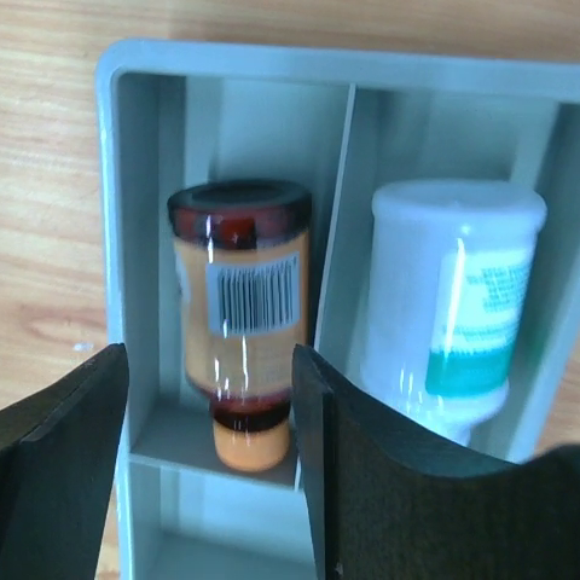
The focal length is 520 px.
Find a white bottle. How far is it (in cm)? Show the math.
Position in the image: (457, 228)
Opposite edges: (370, 288), (518, 321)
Size in the image = √((518 - 370)² + (321 - 288)²) = 152 px
True size ≈ 4.1 cm
Depth = focal length × true size / size in the image = 520 × 4.1 / 152 = 14.0 cm
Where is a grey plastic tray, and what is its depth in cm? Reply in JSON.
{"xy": [481, 115], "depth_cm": 16.0}
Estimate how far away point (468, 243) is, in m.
0.134
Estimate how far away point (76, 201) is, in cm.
20.2
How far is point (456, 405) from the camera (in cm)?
15.2
